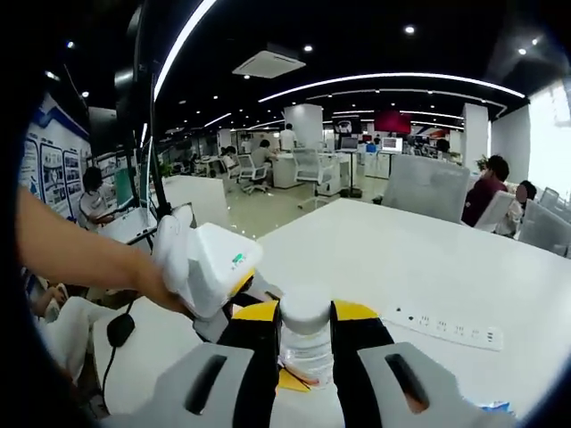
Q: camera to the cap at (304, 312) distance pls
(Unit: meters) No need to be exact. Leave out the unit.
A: 0.1
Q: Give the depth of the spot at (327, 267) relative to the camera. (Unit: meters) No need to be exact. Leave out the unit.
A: 0.5
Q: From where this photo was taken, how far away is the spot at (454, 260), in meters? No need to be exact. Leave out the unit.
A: 0.4
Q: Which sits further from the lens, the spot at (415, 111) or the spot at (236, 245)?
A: spot at (415, 111)
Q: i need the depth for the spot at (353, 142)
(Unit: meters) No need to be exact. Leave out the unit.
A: 3.3
